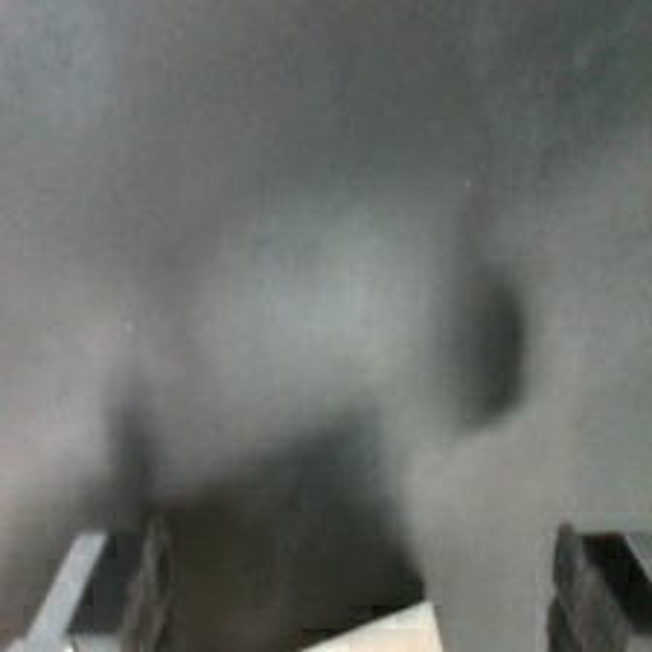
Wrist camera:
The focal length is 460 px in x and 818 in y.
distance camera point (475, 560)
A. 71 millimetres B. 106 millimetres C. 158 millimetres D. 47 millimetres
B

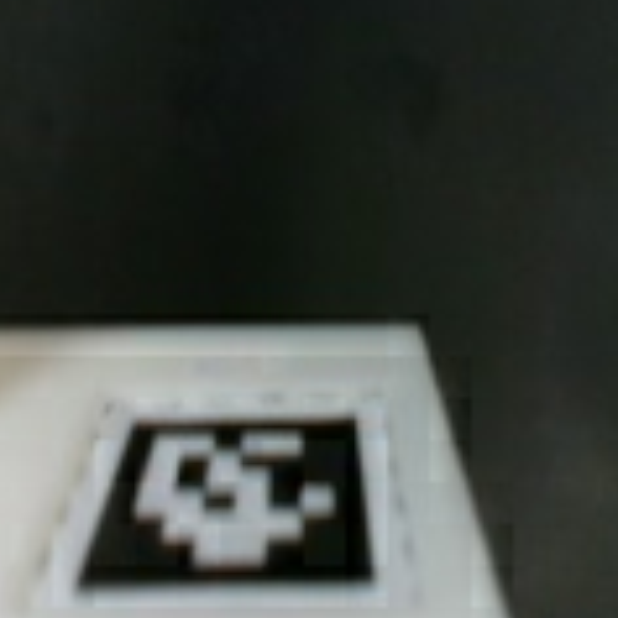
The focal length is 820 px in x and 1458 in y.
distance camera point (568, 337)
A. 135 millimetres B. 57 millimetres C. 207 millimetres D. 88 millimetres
A

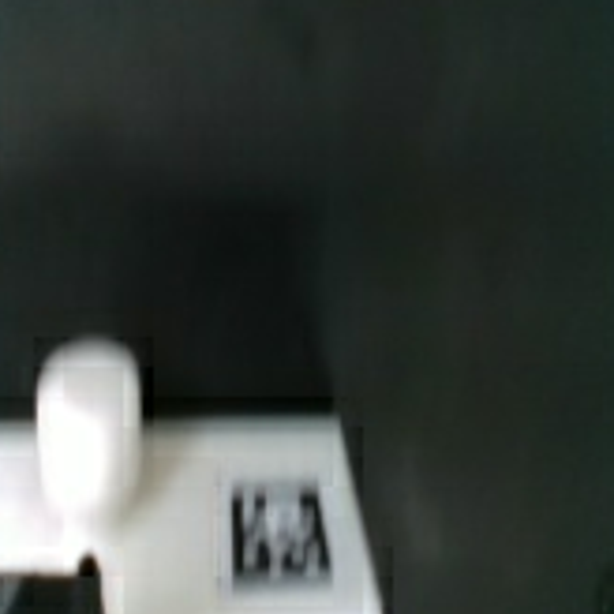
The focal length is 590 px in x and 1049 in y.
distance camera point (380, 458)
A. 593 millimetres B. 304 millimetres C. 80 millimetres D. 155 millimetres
D

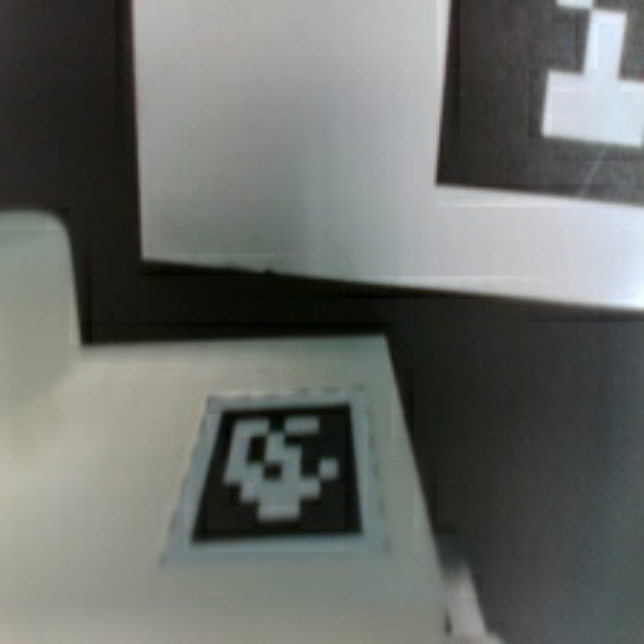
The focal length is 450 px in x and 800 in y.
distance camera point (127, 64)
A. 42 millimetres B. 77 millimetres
B

